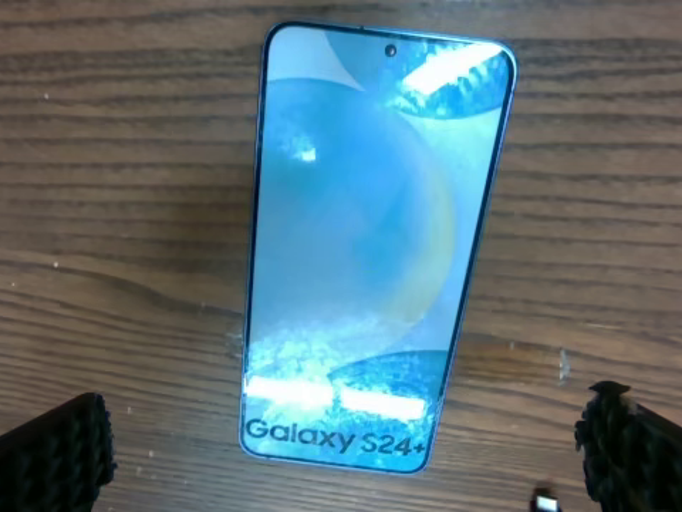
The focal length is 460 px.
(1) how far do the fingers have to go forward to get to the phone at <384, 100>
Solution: 74 millimetres
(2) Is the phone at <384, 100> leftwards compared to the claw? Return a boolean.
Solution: false
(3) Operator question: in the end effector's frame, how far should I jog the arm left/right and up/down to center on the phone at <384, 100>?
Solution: 16 millimetres to the right, then 53 millimetres up
